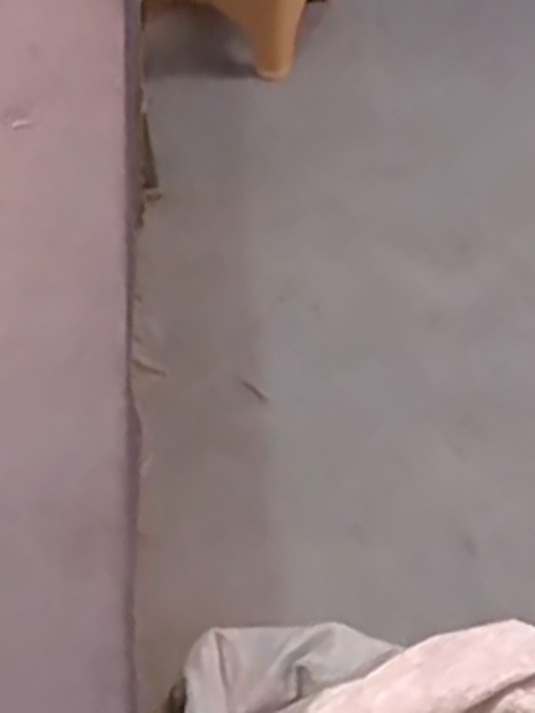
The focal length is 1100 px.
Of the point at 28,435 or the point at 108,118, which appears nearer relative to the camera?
the point at 28,435

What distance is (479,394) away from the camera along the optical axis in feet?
5.612

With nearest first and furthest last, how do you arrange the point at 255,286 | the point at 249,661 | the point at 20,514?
1. the point at 20,514
2. the point at 249,661
3. the point at 255,286

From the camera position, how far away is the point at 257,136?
205.4 cm

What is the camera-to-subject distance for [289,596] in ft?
5.096

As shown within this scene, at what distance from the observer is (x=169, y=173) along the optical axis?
1.923m

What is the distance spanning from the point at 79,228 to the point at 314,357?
908mm

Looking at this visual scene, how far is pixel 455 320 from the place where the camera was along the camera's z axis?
69.73 inches

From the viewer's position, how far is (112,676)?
2.031 ft

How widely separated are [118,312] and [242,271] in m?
1.058

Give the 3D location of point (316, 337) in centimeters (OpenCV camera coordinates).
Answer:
(7.6, -2.9, 175.1)

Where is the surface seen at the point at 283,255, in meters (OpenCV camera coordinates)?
(0.025, -0.170, 1.885)

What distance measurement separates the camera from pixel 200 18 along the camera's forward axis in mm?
2218

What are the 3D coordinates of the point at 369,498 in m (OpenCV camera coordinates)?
(0.147, 0.207, 1.608)

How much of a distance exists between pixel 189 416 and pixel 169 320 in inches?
7.30

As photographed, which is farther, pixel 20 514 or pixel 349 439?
pixel 349 439

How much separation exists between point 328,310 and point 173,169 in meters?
0.388

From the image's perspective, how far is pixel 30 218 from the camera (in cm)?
86.1

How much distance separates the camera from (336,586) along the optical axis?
1562mm

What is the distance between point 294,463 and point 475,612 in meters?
0.327

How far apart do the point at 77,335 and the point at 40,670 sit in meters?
0.254

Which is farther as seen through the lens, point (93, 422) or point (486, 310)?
point (486, 310)

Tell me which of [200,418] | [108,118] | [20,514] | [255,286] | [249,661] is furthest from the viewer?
[255,286]
